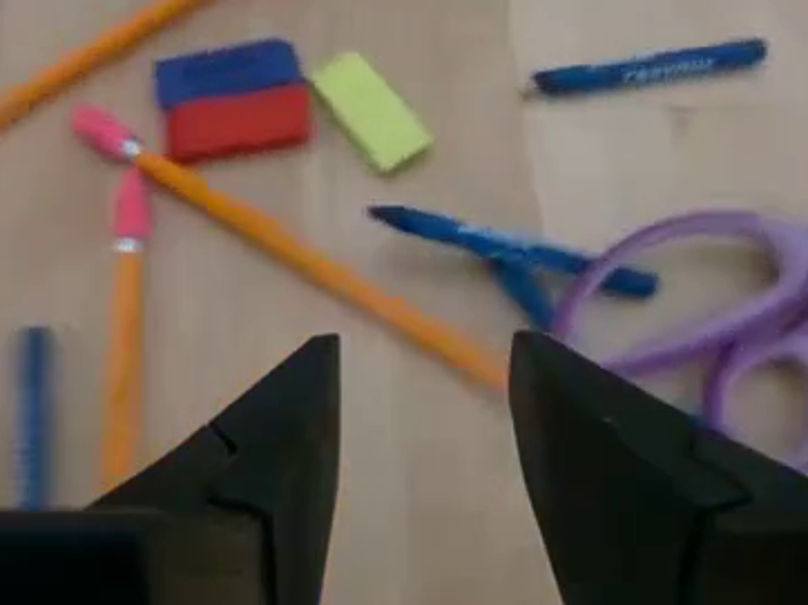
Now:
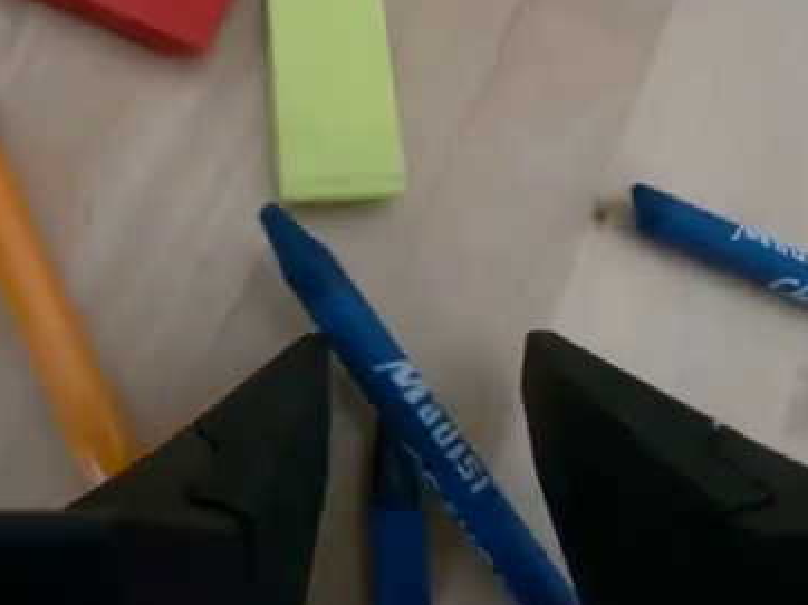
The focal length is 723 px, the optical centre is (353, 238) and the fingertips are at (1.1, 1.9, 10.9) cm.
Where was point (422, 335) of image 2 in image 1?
[476, 196]
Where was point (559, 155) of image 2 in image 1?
[490, 83]
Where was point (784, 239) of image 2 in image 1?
[621, 56]
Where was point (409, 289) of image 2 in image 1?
[459, 180]
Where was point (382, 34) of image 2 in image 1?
[381, 82]
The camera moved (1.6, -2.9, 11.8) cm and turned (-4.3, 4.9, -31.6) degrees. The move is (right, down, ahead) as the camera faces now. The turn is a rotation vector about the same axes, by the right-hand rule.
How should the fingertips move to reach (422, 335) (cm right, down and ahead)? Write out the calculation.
In image 1: (476, 196)
Lens distortion: small
Corrected for the turn = (476, 196) rotated by (4.3, -4.9, 31.6) degrees = (435, 199)
Parallax in y = 199 − 335 = -136 px
Pixels from centre = 199 − 238 = -39 px
Depth = (focal length × move down − pixels from centre × move ahead) / parallax = (723 × (-2.9) − (-39) × 11.8) / (-136) = (-2096.7 − (-460.2)) / (-136) = -1636.5 / (-136) = 12.0 cm
Right of the camera = (x − centre x) × depth / focal length = (422 − 353) × 12.0 / 723 = 1.1 cm
Down from the camera = (y − centre y) × depth / focal length = (335 − 238) × 12.0 / 723 = 1.6 cm
From the fingertips = (right, down, depth) − fingertips = (1.1, 1.6, 12.0) − (1.1, 1.9, 10.9) = (0.0, -0.3, 1.1) cm
Between the fingers? maybe
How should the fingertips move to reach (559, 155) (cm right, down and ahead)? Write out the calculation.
In image 1: (490, 83)
Lens distortion: small
Corrected for the turn = (490, 83) rotated by (4.3, -4.9, 31.6) degrees = (506, 110)
Parallax in x = 506 − 559 = -53 px
Pixels from centre = 506 − 353 = 153 px
Depth = (focal length × move right − pixels from centre × move ahead) / parallax = (723 × 1.6 − 153 × 11.8) / (-53) = (1156.8 − 1805.4) / (-53) = -648.6 / (-53) = 12.2 cm
Right of the camera = (x − centre x) × depth / focal length = (559 − 353) × 12.2 / 723 = 3.5 cm
Down from the camera = (y − centre y) × depth / focal length = (155 − 238) × 12.2 / 723 = -1.4 cm
From the fingertips = (right, down, depth) − fingertips = (3.5, -1.4, 12.2) − (1.1, 1.9, 10.9) = (2.4, -3.3, 1.3) cm
Between the fingers? no
